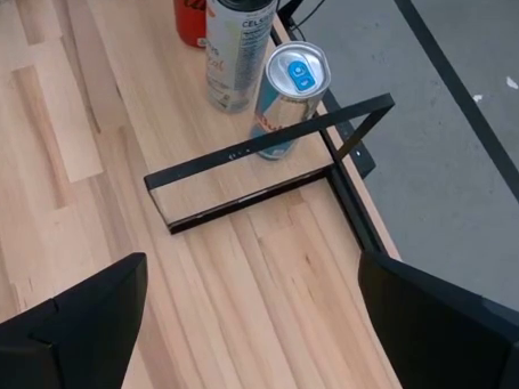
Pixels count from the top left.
The horizontal offset in the image from the tool tip to the red can is 4 centimeters left.
In the tool frame, the up-or-down offset from the tool line to the red can is 10 centimeters up.
